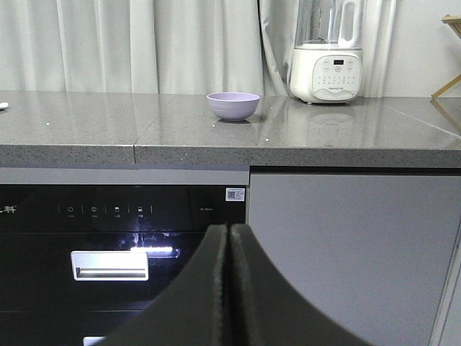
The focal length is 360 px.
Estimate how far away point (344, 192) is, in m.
0.75
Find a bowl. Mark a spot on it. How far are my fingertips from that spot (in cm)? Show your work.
Where the fingertips would meet: pixel (229, 250), depth ≈ 12.0 cm
Bowl: pixel (233, 105), depth ≈ 85.0 cm
Forward = object depth − fingertip depth = 85.0 − 12.0 = 73.0 cm
Right of the fingertips ≈ 1.0 cm
Down from the fingertips ≈ -16.3 cm
Straight-line distance = √(forward² + right² + down²) = √(73.0² + 1.0² + (-16.3)²) = 74.8 cm
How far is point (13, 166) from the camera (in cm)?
71.0
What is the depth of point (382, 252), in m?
0.80
